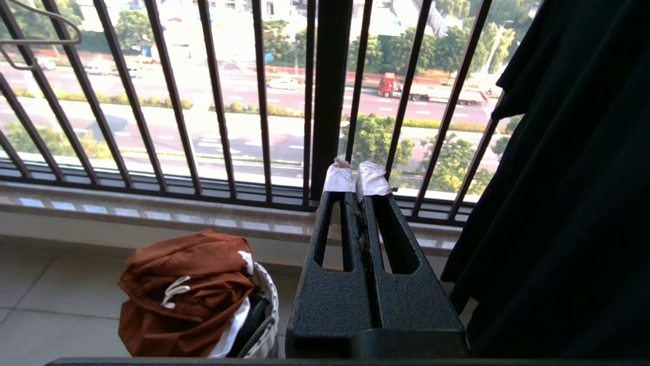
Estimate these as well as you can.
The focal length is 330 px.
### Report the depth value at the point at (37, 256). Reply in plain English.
Along the camera's viewing axis, the point at (37, 256) is 50.5 inches out.

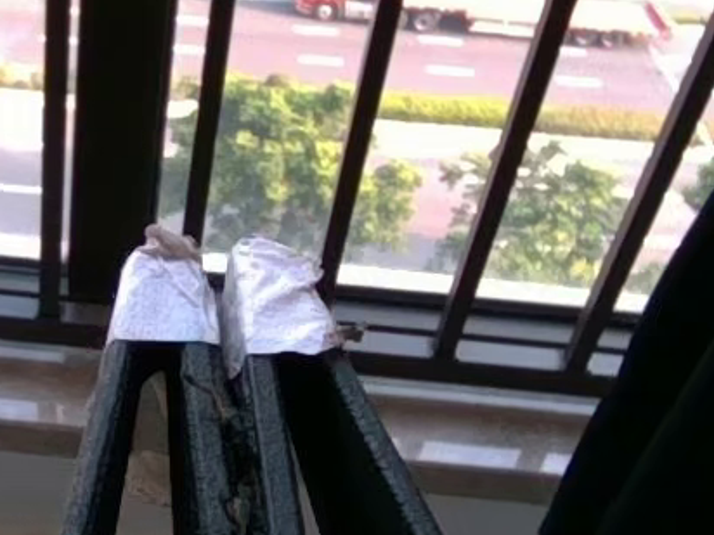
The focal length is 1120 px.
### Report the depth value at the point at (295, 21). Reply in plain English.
Along the camera's viewing axis, the point at (295, 21) is 36.4 inches out.

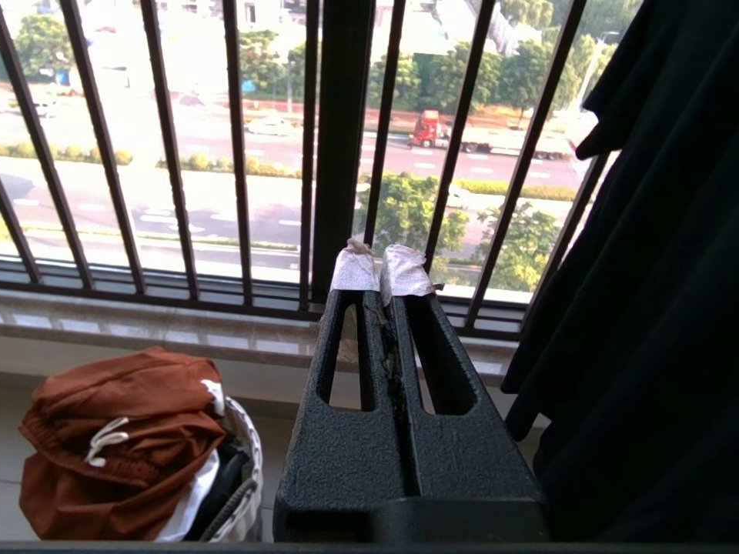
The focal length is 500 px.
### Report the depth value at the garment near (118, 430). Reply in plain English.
Along the camera's viewing axis, the garment near (118, 430) is 27.6 inches out.

